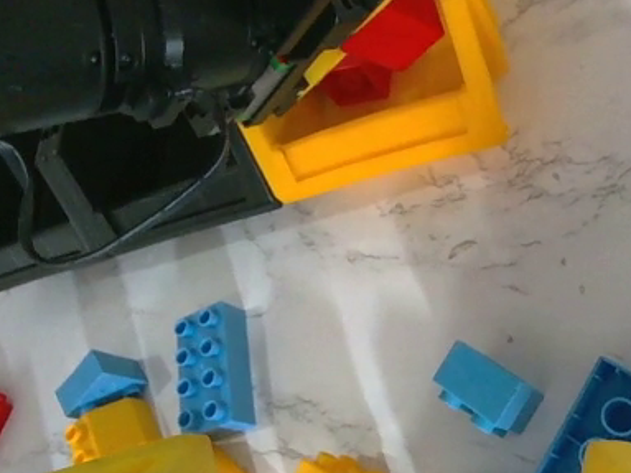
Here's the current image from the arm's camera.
Operator: Compared with the light-blue plastic brick located at column 481, row 389, which side edge of the frame is the long blue brick located at column 620, row 406 farther from, left or right?
Robot: Left
Operator: Going left to right through the image, is the long blue brick located at column 620, row 406 the first of the light-blue plastic brick located at column 481, row 389 and the long blue brick located at column 620, row 406 you would count?
Robot: No
